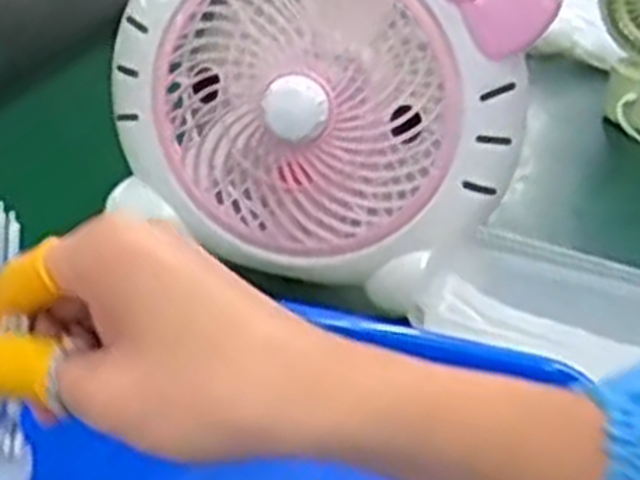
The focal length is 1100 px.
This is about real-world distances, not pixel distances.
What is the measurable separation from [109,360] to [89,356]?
0.036ft

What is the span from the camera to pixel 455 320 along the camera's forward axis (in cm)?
64.1

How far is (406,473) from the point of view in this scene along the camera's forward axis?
1.176 feet

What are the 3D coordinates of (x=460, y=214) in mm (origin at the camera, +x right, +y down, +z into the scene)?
(79, -15, 628)

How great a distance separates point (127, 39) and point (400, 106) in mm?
170

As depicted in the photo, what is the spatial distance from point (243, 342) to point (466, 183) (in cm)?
30.1

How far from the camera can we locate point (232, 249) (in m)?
0.676

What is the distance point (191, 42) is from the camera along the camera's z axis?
2.291 feet

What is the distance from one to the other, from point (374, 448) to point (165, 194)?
35.5 cm

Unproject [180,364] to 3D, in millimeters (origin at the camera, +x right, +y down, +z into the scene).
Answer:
(-44, 39, 346)

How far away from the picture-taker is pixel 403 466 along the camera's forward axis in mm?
356

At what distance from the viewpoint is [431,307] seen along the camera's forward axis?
2.104 ft

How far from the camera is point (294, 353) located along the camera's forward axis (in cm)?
35.0

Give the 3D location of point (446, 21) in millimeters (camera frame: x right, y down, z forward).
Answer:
(68, -118, 596)

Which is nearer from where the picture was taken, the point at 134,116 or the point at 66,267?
the point at 66,267

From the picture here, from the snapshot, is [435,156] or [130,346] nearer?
[130,346]

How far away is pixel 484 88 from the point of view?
0.608 meters

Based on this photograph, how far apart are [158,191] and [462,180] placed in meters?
0.188

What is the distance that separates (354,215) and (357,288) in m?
0.048

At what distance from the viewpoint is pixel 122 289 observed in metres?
0.352
